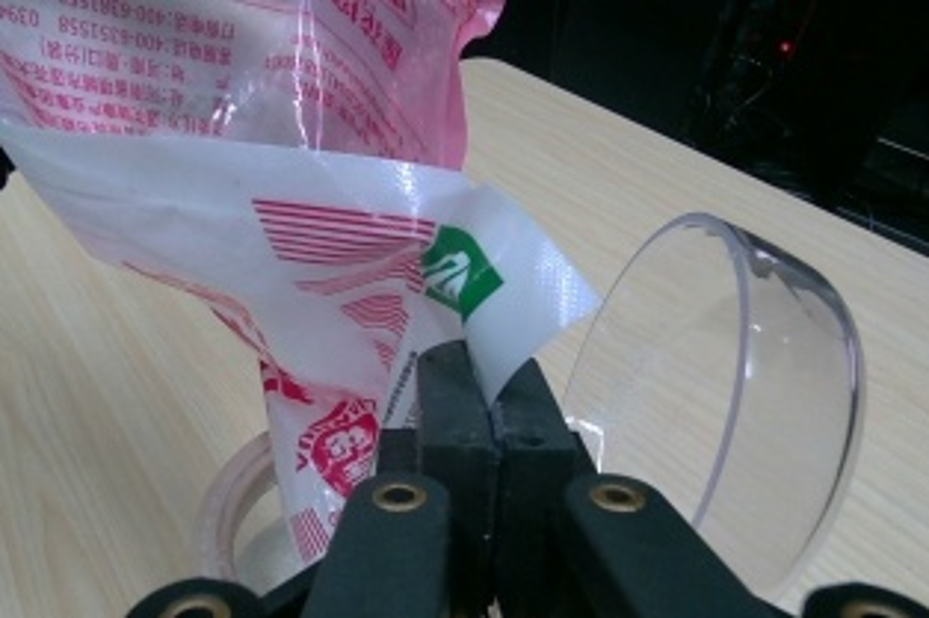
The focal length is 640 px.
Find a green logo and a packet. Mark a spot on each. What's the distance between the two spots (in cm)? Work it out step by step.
Green logo: at (463, 279), depth ≈ 9.5 cm
Packet: at (359, 258), depth ≈ 10.6 cm
Gap in the image plane ≈ 1.7 cm
Depth gap = 10.6 - 9.5 = 1.1 cm
Total distance = sqrt(gap in the image plane^2 + depth gap^2) = sqrt(1.7^2 + 1.1^2) = 2.0 cm
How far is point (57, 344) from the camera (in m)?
0.332
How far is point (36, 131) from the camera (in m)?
0.100
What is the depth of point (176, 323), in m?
0.348
